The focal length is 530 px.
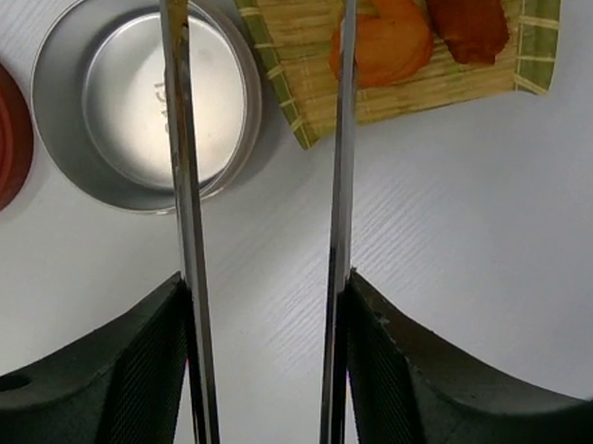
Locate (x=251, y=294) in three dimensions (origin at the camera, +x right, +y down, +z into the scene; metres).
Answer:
(-0.028, 0.045, 0.325)

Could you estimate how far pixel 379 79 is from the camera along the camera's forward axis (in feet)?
0.852

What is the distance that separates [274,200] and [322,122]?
6.1 centimetres

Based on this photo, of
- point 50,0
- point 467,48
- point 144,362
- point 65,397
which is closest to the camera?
point 65,397

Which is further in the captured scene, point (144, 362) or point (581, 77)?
point (581, 77)

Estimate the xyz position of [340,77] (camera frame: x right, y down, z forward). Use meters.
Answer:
(0.021, -0.072, 0.259)

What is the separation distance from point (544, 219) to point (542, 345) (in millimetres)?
77

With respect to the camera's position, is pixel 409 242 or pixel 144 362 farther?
pixel 409 242

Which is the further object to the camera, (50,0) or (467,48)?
(50,0)

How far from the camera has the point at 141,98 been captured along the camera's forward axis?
0.977 ft

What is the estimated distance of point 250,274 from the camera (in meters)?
0.323

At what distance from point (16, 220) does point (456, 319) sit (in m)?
0.280

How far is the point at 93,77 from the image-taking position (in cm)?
29.6

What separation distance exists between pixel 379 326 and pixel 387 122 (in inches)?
8.35

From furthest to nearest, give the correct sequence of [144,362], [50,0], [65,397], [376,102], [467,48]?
[50,0] > [376,102] > [467,48] > [144,362] > [65,397]

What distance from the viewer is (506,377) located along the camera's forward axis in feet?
0.266

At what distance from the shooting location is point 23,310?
33.9 centimetres

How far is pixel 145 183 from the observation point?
30.7 centimetres

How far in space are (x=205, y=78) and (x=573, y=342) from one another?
0.266 metres

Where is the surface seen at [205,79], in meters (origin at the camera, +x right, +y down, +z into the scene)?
(-0.051, -0.080, 0.293)

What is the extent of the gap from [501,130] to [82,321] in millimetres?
281

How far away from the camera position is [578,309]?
0.313 m

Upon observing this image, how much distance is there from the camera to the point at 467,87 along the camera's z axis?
0.267 m
